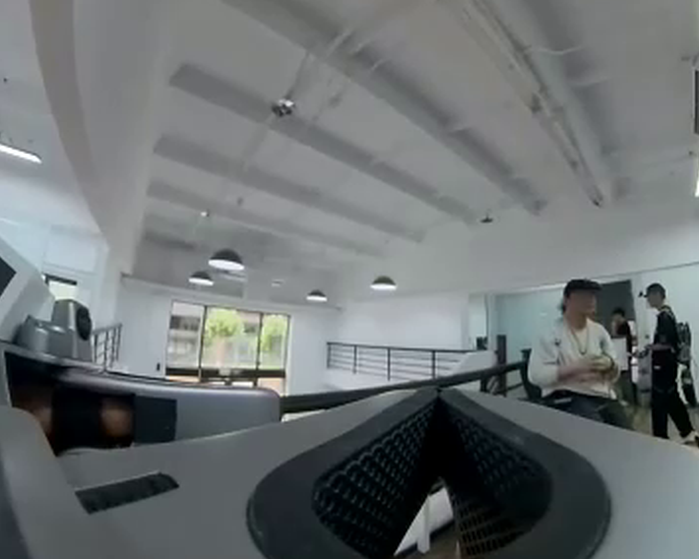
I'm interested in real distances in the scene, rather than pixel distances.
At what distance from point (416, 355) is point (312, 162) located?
12.381 feet

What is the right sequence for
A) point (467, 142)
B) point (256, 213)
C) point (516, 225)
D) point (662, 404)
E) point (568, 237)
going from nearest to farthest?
point (662, 404), point (467, 142), point (568, 237), point (516, 225), point (256, 213)

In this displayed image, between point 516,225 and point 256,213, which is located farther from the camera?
point 256,213

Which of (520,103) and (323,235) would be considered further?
(323,235)

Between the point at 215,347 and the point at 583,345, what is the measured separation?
6.67 m

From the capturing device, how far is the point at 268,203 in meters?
5.26

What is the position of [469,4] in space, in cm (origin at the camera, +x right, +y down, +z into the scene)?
(66.2, -181.4, 135.6)

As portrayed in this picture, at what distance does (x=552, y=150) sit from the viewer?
287.2 centimetres

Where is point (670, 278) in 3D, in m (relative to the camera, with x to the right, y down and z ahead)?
(4.476, 0.132, 2.637)

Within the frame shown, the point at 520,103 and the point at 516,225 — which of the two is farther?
the point at 516,225

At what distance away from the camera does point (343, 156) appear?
3669 mm

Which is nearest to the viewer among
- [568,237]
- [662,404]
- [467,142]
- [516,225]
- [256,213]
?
[662,404]

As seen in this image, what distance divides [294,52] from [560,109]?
257.2cm

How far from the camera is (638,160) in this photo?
95.29 inches

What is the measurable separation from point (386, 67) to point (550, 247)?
3.97 metres

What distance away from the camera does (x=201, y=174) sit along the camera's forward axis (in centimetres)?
433.3

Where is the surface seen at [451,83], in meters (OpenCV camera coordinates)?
(0.871, -1.857, 2.314)

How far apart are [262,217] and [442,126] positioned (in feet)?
12.69

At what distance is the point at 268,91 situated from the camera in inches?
111.15

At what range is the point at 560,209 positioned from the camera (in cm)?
414.6

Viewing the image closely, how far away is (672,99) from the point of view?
138.8 cm

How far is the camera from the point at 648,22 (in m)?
0.92

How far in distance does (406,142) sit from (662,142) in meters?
3.24
